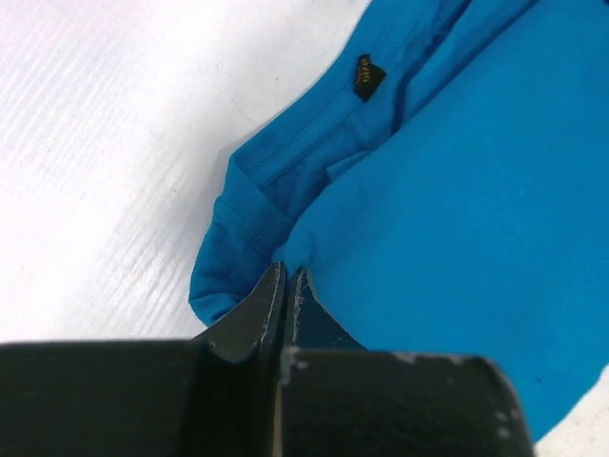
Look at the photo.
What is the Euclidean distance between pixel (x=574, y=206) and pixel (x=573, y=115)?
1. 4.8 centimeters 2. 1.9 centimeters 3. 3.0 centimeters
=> 1
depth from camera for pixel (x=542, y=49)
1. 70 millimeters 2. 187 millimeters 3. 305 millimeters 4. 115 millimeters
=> 2
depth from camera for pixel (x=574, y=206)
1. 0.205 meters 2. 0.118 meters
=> 1
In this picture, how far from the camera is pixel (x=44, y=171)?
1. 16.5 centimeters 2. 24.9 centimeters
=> 1
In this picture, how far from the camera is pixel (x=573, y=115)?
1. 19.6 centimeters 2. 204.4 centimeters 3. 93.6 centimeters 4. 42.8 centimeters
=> 1
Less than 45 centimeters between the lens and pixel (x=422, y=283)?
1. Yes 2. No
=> 1
